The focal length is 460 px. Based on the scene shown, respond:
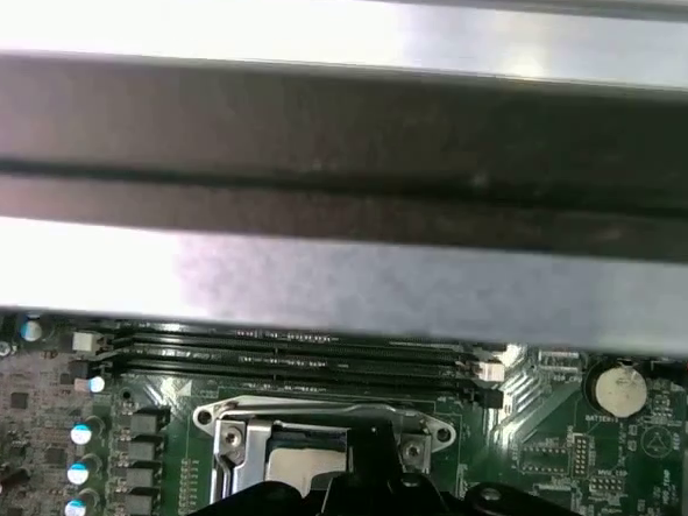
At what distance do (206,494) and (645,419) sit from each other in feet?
0.574

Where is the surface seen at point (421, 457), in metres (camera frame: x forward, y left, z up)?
(0.174, -0.030, -0.076)

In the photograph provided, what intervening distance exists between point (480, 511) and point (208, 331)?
0.387ft

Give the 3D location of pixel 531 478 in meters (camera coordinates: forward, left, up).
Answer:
(0.178, -0.074, -0.086)

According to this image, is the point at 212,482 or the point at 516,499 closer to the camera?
the point at 516,499

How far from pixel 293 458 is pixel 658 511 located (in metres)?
0.144

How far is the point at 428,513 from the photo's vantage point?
0.316 ft

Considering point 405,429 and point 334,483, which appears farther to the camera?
point 405,429

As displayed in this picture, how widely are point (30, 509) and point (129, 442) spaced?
5.2 cm

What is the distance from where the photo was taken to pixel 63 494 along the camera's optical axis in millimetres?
178

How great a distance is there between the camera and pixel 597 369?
0.177m

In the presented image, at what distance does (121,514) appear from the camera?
177mm

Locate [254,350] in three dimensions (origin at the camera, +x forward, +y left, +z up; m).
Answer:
(0.179, 0.035, -0.036)

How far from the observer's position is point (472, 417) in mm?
179

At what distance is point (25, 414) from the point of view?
0.180 metres

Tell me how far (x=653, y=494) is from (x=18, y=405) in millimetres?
253

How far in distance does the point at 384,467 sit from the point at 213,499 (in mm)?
89

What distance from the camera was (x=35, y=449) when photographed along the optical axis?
7.06 inches

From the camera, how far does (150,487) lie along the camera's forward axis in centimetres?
17.7

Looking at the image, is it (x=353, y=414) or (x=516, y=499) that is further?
(x=353, y=414)

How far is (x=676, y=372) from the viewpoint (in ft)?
0.570
